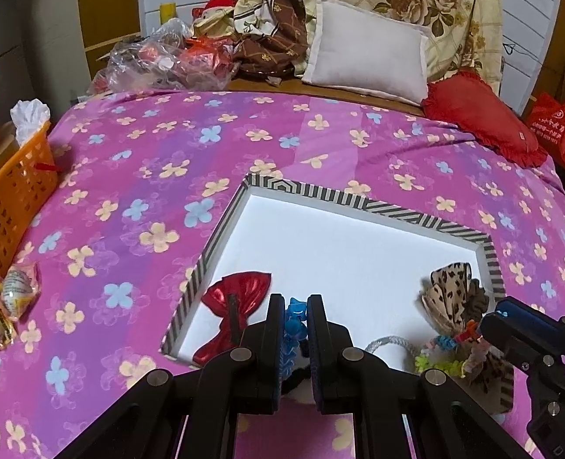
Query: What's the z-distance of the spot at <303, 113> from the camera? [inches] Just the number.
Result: 19.9
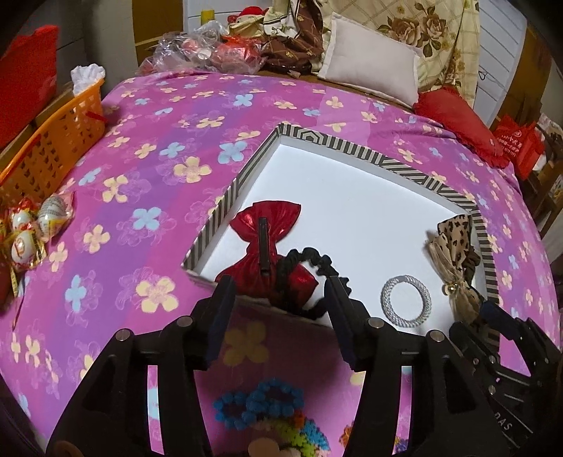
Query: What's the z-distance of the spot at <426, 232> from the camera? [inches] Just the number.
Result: 9.1
